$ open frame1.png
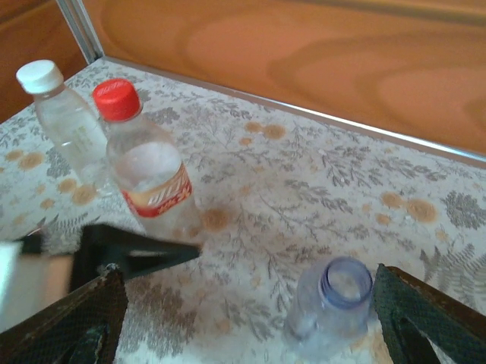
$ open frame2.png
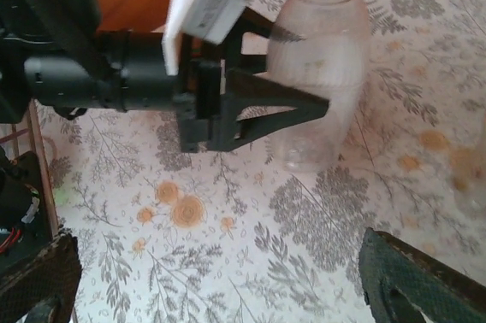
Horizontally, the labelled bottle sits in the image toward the right.
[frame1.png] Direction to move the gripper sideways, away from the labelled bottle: left.
